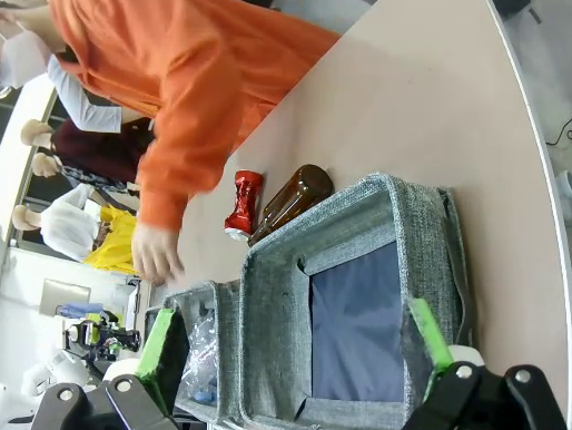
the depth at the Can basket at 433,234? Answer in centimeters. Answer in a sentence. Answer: The z-distance from the camera to the Can basket at 433,234 is 30.7 cm.
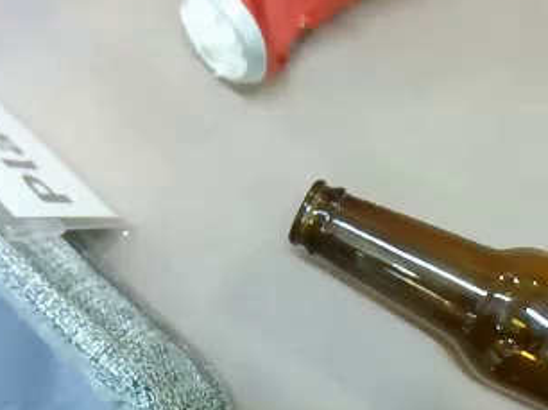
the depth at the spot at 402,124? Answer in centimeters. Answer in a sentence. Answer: The z-distance from the camera to the spot at 402,124 is 27.2 cm.
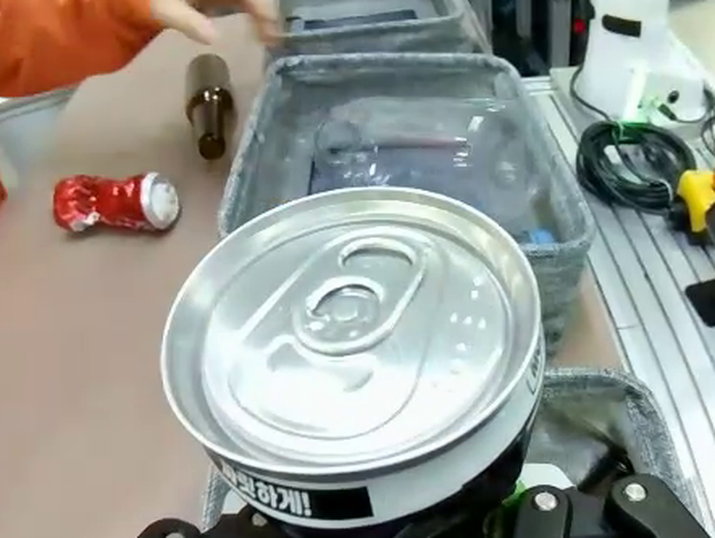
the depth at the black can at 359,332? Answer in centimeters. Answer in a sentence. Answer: The z-distance from the camera to the black can at 359,332 is 10.1 cm.
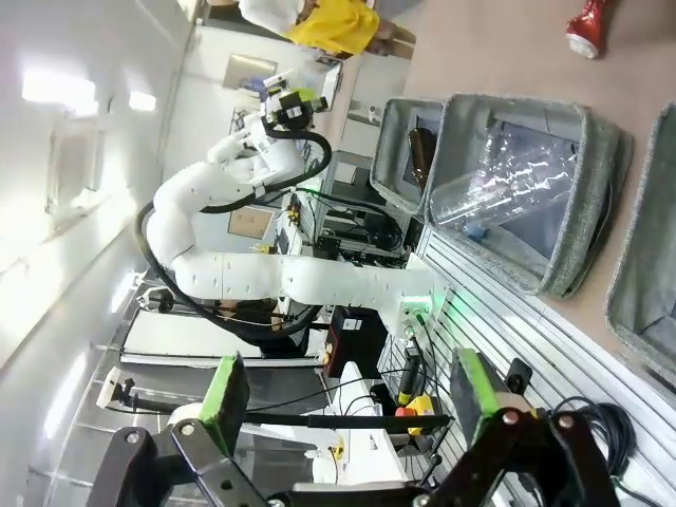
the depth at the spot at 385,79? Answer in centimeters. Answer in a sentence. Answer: The z-distance from the camera to the spot at 385,79 is 269.9 cm.
